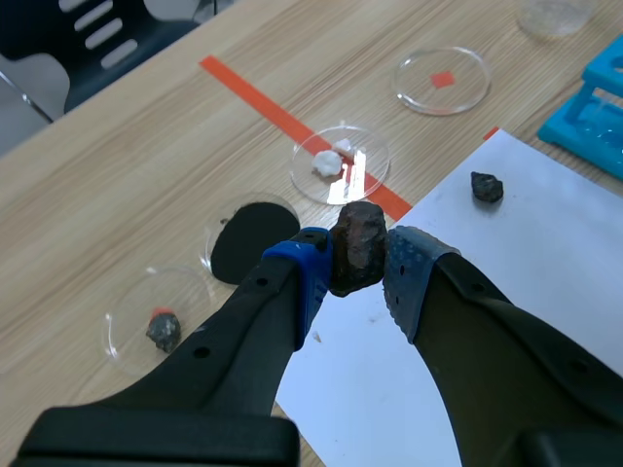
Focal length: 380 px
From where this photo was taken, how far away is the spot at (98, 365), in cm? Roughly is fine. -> The depth is 30cm.
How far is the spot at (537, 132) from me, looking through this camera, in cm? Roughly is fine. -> 33cm or so.
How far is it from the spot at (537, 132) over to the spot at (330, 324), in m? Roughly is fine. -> Best guess: 0.24m.
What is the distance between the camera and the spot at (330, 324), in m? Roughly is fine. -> The depth is 0.28m.
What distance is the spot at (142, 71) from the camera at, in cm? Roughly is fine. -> It's about 46cm away.
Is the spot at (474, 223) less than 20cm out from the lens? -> No.
